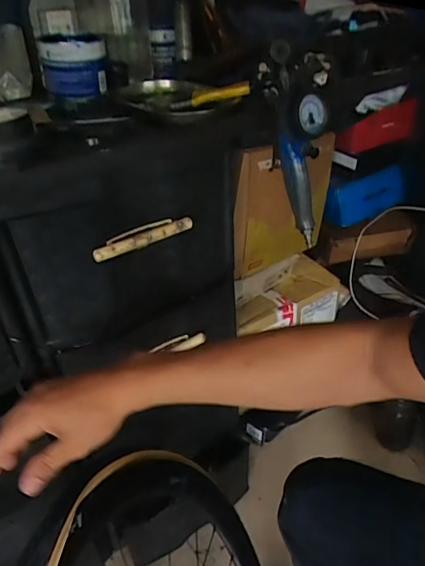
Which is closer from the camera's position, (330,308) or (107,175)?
(107,175)

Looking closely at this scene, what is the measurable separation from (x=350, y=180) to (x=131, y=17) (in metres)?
0.563

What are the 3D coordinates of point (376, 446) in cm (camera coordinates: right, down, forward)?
(40.1, 40.1, 109.9)

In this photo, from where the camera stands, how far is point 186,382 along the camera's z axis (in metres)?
0.426

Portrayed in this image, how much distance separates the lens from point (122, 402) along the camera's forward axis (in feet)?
1.377

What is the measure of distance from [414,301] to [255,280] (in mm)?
493

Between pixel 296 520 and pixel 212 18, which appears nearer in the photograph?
pixel 296 520

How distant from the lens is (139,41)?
0.809 meters

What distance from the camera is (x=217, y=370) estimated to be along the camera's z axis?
0.425m

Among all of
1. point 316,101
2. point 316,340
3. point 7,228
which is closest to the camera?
point 316,340

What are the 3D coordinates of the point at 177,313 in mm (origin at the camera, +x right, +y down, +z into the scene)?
(-54, 46, 689)

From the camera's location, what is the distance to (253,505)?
3.429ft

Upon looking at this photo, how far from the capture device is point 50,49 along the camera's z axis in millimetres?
691

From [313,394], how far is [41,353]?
370 mm

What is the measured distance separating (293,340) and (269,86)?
0.418 metres

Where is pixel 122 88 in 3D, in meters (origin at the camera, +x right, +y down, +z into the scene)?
(-0.150, -0.323, 0.747)

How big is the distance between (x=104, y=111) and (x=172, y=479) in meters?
0.551

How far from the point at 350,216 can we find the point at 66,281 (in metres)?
0.731

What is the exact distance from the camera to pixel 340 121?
85.5 centimetres

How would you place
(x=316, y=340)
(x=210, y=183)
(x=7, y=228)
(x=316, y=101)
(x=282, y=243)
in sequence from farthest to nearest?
(x=282, y=243) > (x=210, y=183) > (x=316, y=101) > (x=7, y=228) > (x=316, y=340)

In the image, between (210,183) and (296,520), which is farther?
(210,183)

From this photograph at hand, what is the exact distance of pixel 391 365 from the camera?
36.7cm

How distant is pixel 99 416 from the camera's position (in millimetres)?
419
